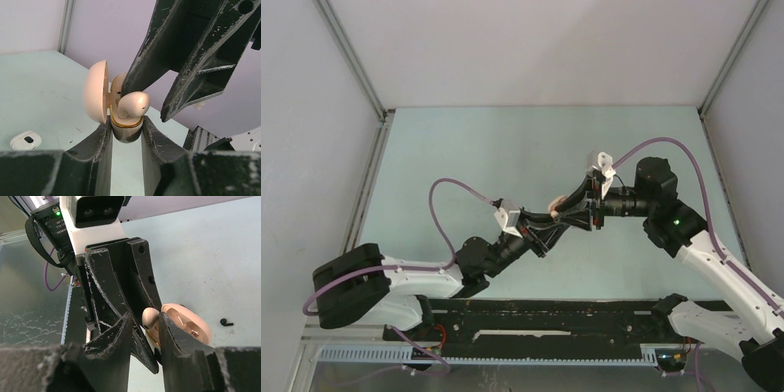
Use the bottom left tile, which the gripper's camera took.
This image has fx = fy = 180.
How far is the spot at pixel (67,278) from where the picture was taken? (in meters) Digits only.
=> 0.603
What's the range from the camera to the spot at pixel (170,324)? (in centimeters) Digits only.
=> 10.9
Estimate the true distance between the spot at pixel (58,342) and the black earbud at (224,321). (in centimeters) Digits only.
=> 42.7
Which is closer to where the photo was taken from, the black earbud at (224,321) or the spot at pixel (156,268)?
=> black earbud at (224,321)
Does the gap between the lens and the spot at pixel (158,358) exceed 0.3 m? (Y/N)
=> N
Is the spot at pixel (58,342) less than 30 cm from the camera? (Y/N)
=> N
